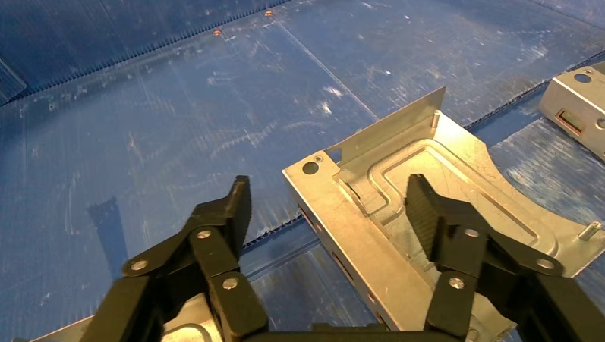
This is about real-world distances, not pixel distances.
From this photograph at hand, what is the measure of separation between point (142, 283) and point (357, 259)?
77mm

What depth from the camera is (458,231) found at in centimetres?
11.3

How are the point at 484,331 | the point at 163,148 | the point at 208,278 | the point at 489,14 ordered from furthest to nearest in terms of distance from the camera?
1. the point at 489,14
2. the point at 163,148
3. the point at 484,331
4. the point at 208,278

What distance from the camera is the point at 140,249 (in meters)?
0.17

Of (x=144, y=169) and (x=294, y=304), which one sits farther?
(x=144, y=169)

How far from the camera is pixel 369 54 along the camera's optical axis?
25.6cm

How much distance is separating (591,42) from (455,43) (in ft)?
0.30

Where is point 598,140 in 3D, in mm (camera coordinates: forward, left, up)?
(167, -154, 16)

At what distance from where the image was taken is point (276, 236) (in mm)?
170

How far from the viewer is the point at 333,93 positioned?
23.2 cm

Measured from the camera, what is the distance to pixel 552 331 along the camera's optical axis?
0.08m

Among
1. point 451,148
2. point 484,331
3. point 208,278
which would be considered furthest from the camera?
point 451,148

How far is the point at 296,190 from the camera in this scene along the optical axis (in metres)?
0.15

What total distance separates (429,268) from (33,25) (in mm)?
322

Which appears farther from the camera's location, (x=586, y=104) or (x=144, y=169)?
(x=144, y=169)

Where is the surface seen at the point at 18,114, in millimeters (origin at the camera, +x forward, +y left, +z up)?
(264, 224, 44)

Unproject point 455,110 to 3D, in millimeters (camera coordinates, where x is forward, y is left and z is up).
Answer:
(209, -98, 39)

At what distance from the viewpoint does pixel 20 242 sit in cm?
18.8

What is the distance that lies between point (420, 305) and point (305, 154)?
0.363ft

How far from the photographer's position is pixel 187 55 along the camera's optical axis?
0.936ft

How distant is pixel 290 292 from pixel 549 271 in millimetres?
100

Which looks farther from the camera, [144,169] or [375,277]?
[144,169]

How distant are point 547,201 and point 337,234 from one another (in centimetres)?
11.2
